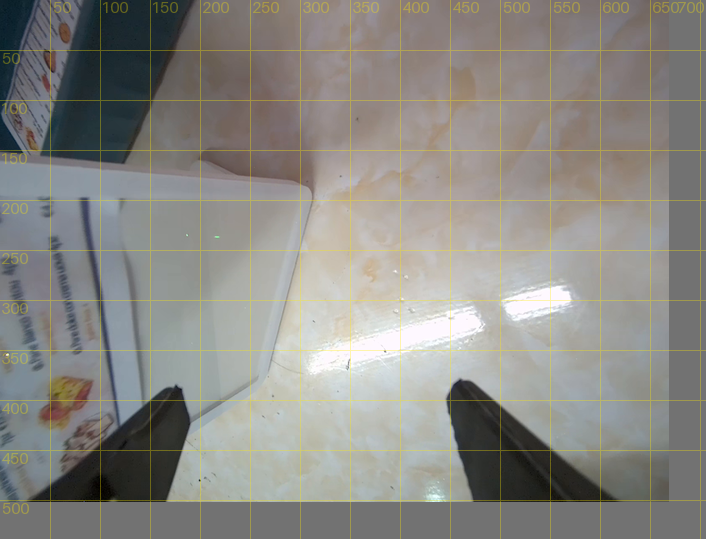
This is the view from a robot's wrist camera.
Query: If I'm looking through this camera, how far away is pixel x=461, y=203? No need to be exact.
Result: 17 centimeters.
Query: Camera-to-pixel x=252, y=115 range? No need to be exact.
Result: 20 centimeters.
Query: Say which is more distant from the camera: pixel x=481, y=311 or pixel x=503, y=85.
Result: Pixel x=481, y=311.
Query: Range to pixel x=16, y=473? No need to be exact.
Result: 11 centimeters.
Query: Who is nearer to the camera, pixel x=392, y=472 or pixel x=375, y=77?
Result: Pixel x=375, y=77.
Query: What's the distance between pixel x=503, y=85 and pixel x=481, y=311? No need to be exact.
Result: 12 centimeters.
